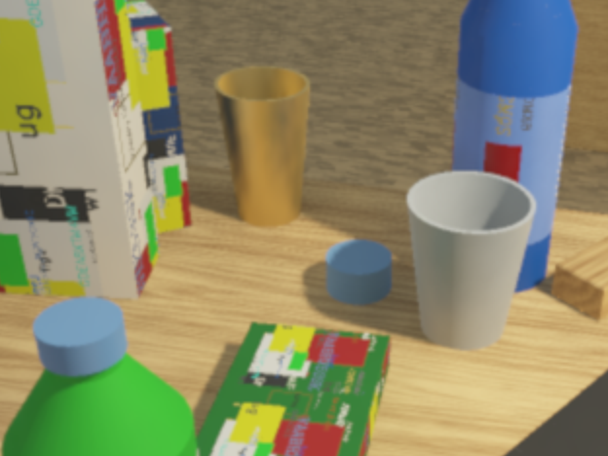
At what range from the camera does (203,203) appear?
795mm

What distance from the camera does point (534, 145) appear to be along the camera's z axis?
613 millimetres

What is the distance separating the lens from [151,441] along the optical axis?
1.209 feet

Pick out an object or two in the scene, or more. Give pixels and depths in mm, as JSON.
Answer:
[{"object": "cylinder", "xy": [359, 271], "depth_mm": 656}]

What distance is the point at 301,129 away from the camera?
2.385 ft

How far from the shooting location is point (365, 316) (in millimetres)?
654

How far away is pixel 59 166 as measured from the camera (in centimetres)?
63.5

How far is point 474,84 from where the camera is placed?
60.7 centimetres
